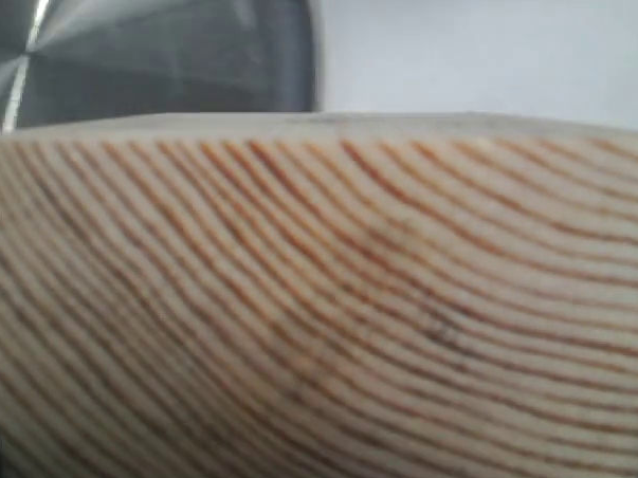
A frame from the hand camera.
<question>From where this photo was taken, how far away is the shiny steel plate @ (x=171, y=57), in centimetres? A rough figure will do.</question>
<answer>Roughly 22 cm</answer>
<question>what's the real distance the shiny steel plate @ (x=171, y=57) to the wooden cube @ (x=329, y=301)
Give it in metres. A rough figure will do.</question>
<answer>Roughly 0.20 m</answer>
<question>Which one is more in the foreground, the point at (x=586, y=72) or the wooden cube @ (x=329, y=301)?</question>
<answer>The wooden cube @ (x=329, y=301)</answer>
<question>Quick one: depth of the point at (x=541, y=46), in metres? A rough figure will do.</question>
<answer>Roughly 0.21 m</answer>
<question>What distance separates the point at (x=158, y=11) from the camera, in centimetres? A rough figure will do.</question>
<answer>Roughly 22 cm</answer>
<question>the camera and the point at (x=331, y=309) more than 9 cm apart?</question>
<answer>No</answer>
